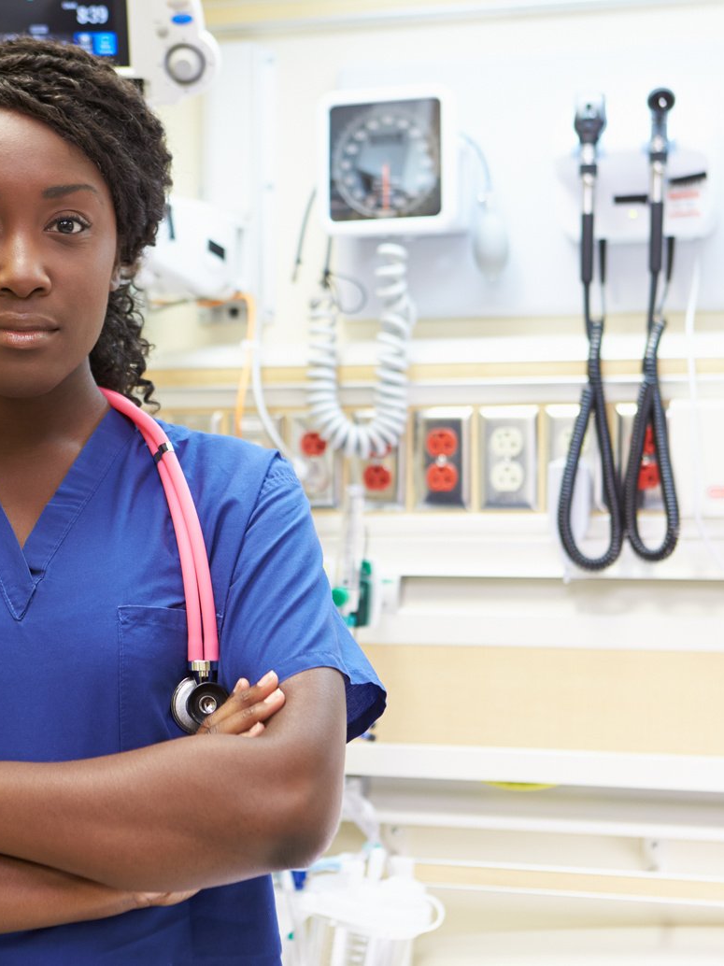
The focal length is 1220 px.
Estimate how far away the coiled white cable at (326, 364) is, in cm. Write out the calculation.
Endpoints: (380, 244), (368, 458)
True size ≈ 33.5 cm
Size in pixels = √((380 − 368)² + (458 − 244)²) = 214 px
Depth = focal length × true size ÷ size in pixels = 1220 × 33.5 ÷ 214 = 191.0 cm
